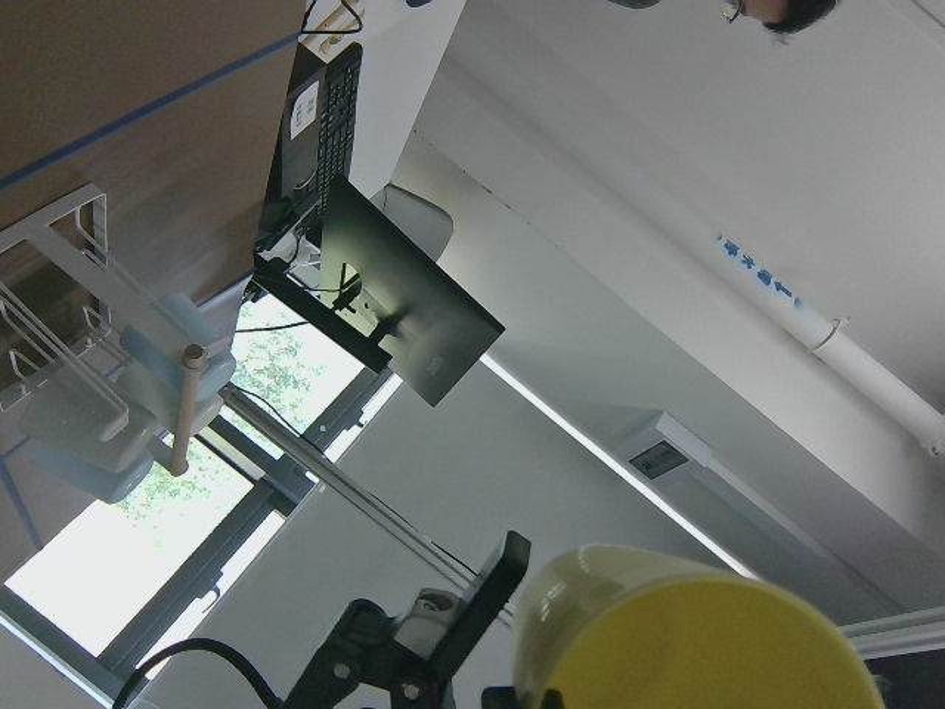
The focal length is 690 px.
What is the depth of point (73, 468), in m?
0.596
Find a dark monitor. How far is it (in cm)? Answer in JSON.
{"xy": [399, 299], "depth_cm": 106.6}
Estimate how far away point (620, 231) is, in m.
2.440
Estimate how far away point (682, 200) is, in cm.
262.5
